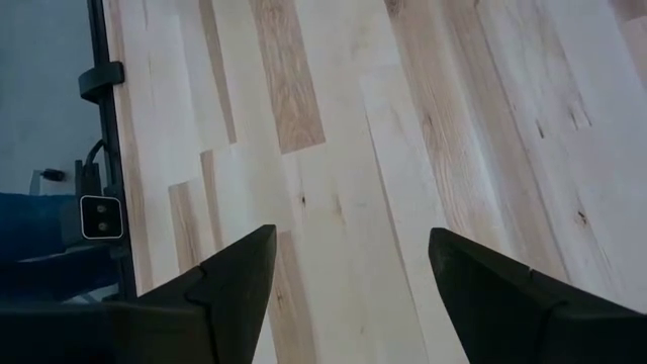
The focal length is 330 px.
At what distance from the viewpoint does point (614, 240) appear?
0.25 metres

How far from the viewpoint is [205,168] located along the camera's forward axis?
1.119 feet

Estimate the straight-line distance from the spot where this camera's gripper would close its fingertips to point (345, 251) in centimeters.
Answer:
19.5

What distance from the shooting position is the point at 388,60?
12.29 inches

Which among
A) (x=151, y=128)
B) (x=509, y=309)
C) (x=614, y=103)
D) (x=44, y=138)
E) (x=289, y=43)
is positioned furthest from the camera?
(x=44, y=138)

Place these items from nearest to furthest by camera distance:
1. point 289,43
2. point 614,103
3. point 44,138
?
1. point 614,103
2. point 289,43
3. point 44,138

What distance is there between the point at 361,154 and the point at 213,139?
156 millimetres

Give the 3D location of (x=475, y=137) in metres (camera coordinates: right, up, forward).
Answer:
(0.133, 0.040, 0.287)

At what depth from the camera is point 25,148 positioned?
1.50 meters

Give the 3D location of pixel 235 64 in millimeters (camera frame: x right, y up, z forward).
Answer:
(-95, 127, 349)

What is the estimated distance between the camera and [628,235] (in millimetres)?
253

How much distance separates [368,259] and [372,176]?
7.5 centimetres

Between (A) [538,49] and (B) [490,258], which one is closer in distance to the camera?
(B) [490,258]

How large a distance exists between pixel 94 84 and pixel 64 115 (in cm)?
143.7

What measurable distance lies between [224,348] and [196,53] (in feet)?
1.20

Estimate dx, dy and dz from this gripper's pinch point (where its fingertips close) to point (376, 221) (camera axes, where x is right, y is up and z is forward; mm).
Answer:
(36, -16, 187)

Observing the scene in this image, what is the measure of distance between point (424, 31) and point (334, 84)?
3.83 inches

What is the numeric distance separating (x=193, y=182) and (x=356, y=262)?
0.612ft

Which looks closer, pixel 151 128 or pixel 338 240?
pixel 338 240

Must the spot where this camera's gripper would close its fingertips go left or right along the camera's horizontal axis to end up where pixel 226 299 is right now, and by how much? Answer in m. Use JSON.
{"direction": "left", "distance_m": 0.030}

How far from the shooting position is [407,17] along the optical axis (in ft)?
1.03

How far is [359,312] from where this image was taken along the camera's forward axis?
29.0 cm

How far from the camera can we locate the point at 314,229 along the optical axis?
30.8cm

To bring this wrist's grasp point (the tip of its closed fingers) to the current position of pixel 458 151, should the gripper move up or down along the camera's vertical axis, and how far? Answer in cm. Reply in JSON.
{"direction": "up", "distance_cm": 4.7}

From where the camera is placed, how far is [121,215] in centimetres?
34.8

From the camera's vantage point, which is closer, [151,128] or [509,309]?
[509,309]

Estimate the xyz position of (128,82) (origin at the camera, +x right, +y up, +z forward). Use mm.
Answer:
(-227, 117, 377)
